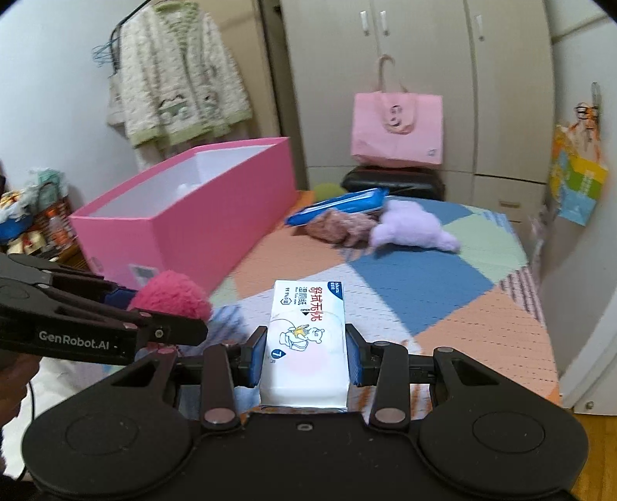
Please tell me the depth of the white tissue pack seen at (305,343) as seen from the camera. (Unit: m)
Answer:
0.130 m
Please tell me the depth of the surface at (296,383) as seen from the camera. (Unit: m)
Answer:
0.114 m
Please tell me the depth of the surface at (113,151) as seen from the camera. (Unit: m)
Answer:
1.281 m
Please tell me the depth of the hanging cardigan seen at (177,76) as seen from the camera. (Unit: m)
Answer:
0.885 m
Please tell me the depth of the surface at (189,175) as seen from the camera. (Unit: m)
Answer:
0.501 m
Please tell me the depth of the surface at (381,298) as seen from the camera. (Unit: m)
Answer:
0.264 m
